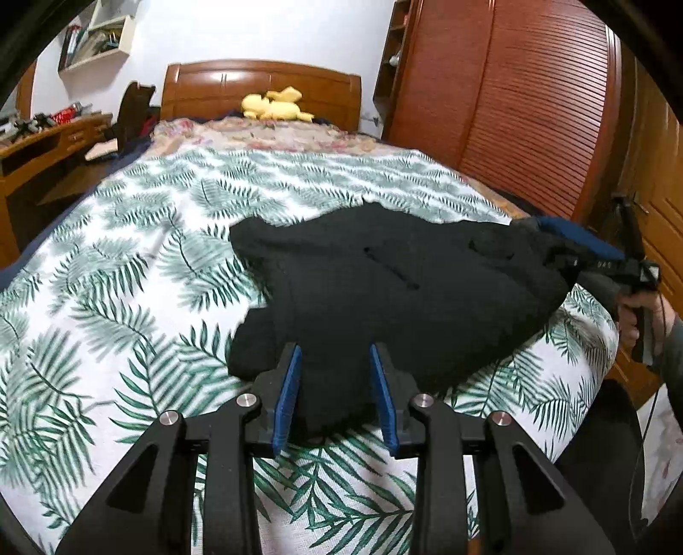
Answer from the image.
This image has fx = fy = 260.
1. What is the distance between the palm-leaf bedspread seen at <128, 299> and the yellow plush toy seen at <275, 107>, measured point to point?
approx. 148.1 centimeters
2. Depth ordering question: the wooden wardrobe seen at <512, 107> in front of pixel <349, 433> relative to the camera?
no
3. Pick the nearer of the large black garment seen at <384, 290> and the yellow plush toy seen at <275, 107>.
the large black garment
4. From the camera, how far is the palm-leaf bedspread seen at <128, 299>?
approx. 19.7 centimeters
5. Checking: how far is pixel <433, 89> from my camera right now?
approx. 104.4 centimeters
